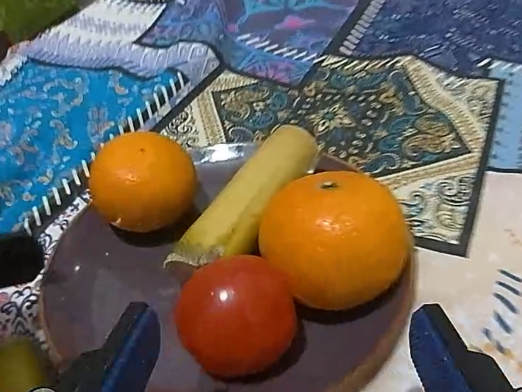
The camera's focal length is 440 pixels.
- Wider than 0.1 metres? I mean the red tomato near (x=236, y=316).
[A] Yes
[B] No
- B
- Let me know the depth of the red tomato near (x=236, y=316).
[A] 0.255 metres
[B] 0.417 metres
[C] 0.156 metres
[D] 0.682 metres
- C
